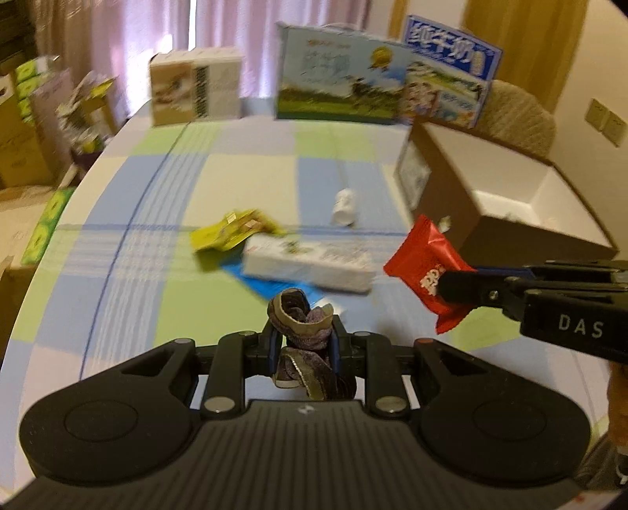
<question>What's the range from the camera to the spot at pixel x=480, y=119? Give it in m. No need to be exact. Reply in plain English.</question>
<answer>From the lens, the spot at pixel x=480, y=119 is about 0.65 metres away.</answer>
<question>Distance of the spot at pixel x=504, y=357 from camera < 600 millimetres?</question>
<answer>yes</answer>
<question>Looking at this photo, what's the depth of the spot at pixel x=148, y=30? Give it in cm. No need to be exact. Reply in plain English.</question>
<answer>The depth of the spot at pixel x=148, y=30 is 99 centimetres.</answer>
